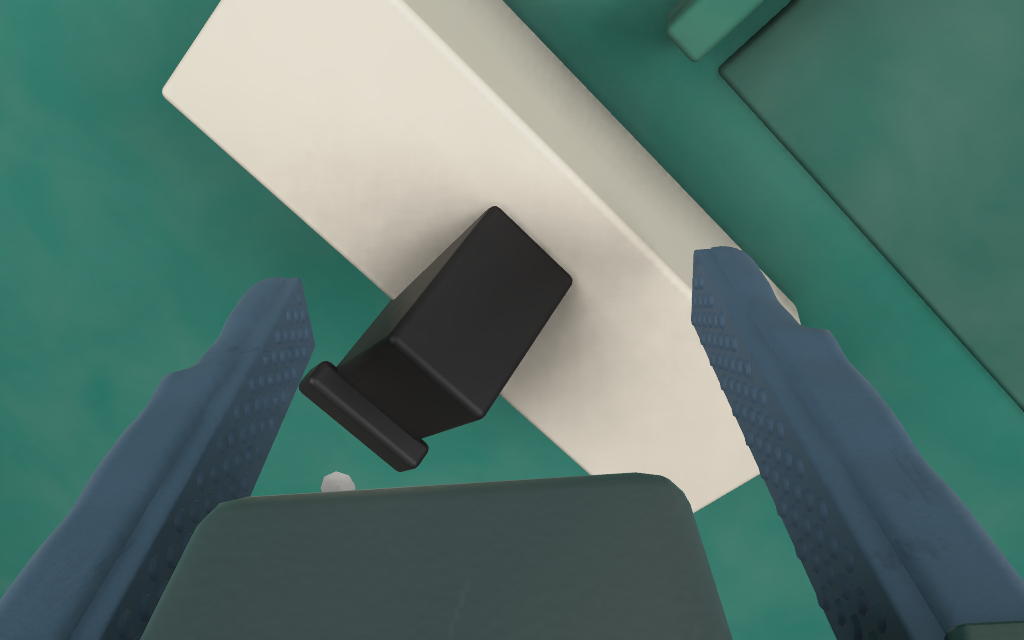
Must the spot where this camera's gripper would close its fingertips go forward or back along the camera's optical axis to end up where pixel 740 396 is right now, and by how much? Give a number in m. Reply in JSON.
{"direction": "back", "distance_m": 0.035}

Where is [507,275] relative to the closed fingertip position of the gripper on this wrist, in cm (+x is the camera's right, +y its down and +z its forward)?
(0.2, -0.6, 1.8)

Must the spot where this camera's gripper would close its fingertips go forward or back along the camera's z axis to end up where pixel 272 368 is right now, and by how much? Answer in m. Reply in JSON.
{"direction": "back", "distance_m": 0.025}

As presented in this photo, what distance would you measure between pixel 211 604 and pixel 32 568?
0.065 meters

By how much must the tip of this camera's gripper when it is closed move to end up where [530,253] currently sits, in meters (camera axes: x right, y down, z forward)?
(0.007, -0.011, 0.023)

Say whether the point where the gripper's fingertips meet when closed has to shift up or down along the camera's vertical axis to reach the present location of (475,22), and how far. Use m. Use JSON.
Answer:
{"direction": "up", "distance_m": 0.071}

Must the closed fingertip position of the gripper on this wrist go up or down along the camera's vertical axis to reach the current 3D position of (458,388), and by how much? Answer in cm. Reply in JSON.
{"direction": "down", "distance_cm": 1.9}

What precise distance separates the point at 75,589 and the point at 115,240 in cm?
24.7

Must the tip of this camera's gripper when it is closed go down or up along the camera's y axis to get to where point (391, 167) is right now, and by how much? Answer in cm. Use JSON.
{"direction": "up", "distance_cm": 3.2}

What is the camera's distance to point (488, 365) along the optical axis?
178mm

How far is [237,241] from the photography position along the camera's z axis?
0.967ft

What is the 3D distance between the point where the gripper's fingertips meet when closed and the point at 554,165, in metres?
0.037

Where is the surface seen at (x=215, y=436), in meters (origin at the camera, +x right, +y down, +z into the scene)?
(-0.043, 0.017, 0.116)

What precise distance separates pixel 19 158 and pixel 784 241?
0.902 ft

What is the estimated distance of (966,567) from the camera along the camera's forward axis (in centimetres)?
8.2

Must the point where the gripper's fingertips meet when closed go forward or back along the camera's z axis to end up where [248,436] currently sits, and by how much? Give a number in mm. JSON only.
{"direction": "back", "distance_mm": 41}

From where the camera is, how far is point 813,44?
226 millimetres

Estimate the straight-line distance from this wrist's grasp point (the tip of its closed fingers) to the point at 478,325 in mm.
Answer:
13

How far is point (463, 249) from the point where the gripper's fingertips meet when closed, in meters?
0.020

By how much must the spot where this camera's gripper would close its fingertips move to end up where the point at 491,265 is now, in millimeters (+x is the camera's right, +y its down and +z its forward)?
(-2, -8, 16)
